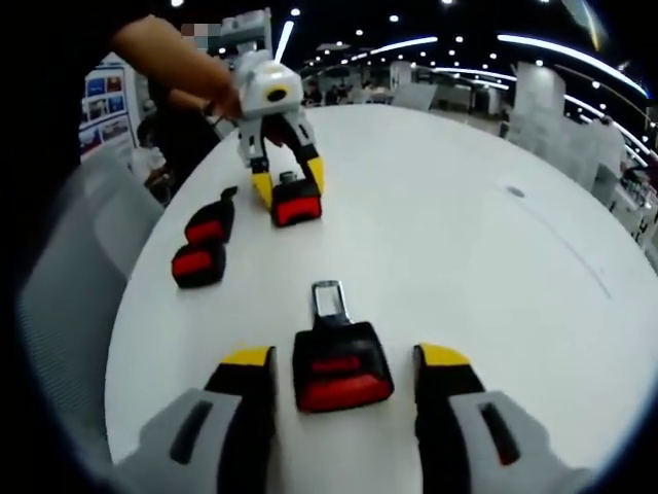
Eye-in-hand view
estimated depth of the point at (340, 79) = 463.0 cm
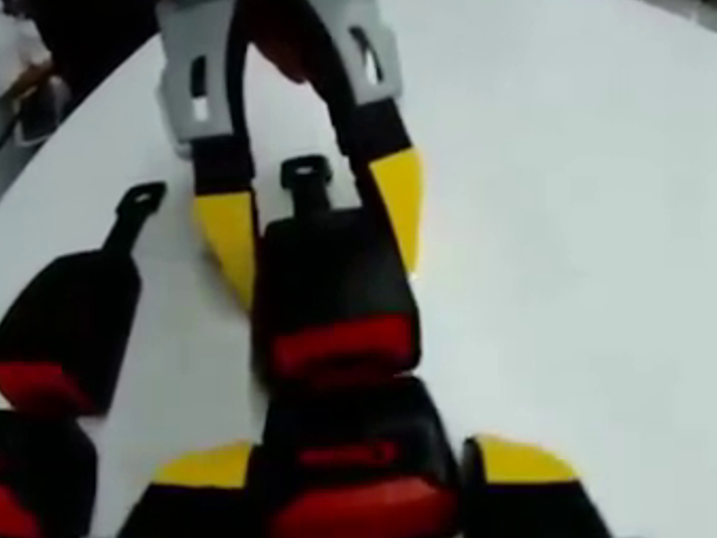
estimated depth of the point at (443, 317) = 16.8 cm
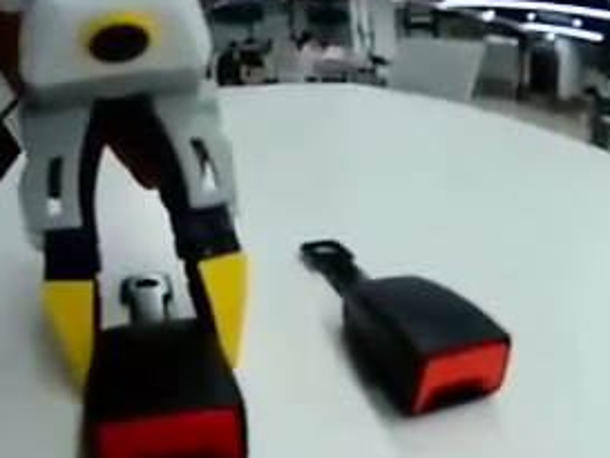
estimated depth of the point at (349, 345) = 21.4 cm
